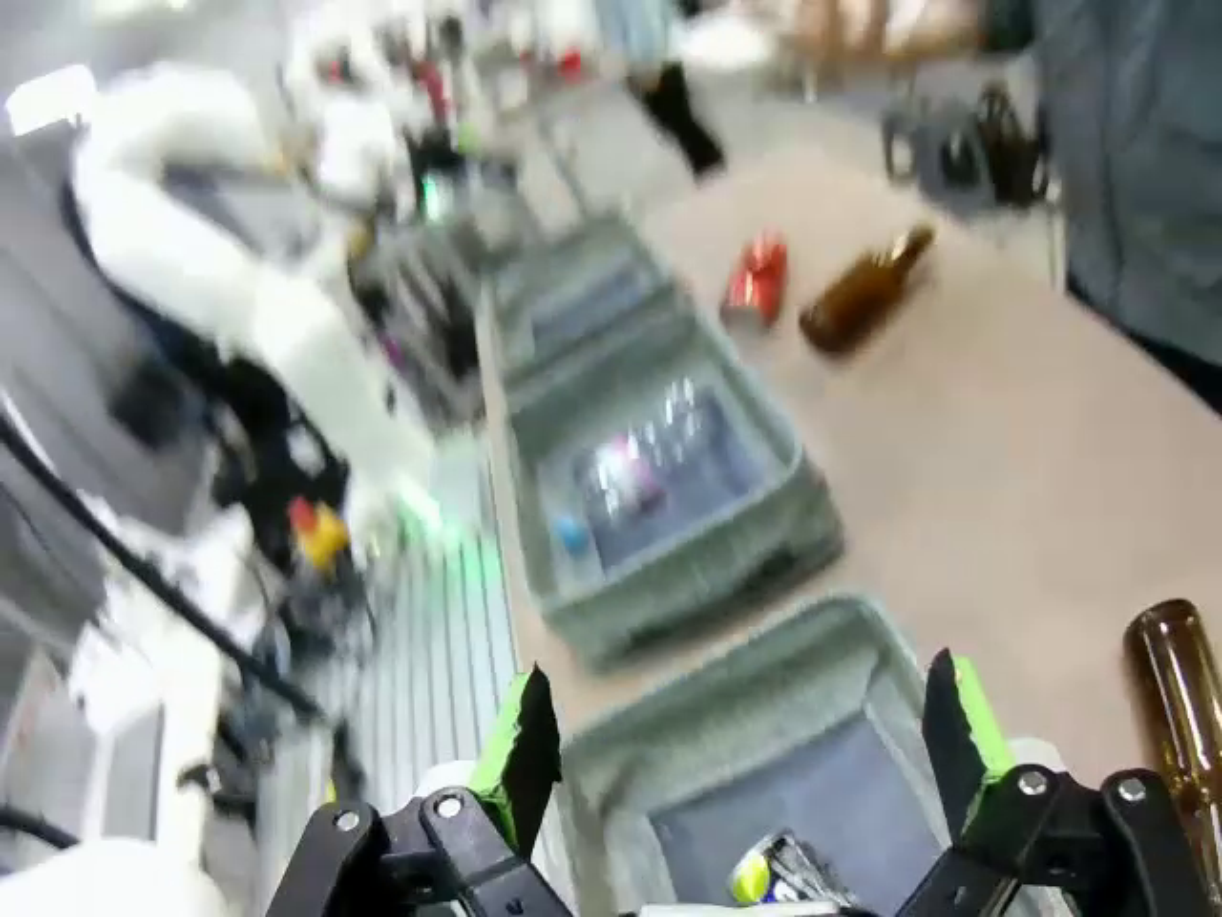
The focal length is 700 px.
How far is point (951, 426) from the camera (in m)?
0.502
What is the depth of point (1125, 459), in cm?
40.0
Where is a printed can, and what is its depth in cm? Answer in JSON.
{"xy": [783, 872], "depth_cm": 31.3}
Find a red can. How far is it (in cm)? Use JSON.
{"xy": [758, 276], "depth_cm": 68.8}
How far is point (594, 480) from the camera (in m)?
0.643
